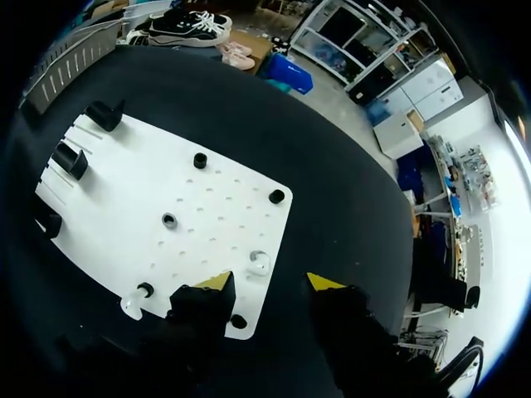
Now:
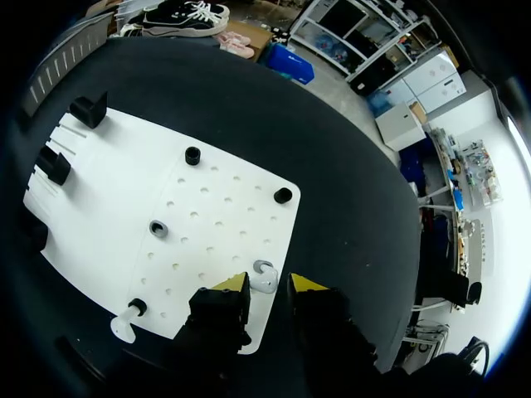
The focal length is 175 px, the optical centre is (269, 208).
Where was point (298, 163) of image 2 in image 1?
[291, 169]
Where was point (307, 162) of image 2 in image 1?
[299, 168]
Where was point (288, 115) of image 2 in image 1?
[283, 126]
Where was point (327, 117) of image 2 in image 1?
[320, 127]
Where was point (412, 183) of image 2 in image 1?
[410, 191]
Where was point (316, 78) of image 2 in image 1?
[315, 88]
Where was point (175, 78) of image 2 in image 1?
[183, 90]
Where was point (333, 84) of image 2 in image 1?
[332, 93]
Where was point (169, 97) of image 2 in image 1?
[178, 107]
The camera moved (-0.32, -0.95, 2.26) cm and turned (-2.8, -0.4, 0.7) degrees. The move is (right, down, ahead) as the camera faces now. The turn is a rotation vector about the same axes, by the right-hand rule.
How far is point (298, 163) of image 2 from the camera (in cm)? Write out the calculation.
In image 1: (291, 169)
Lens distortion: small
With the camera's turn undone = (291, 169) rotated by (2.8, 0.4, -0.7) degrees = (292, 160)
Disparity in x = 292 − 298 = -6 px, too small to triangulate
Estimated depth ≈ 18.0 cm
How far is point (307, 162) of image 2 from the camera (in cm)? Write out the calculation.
In image 1: (299, 168)
Lens distortion: small
With the camera's turn undone = (299, 168) rotated by (2.8, 0.4, -0.7) degrees = (300, 158)
Disparity in x = 300 − 307 = -7 px, too small to triangulate
Estimated depth ≈ 18.6 cm
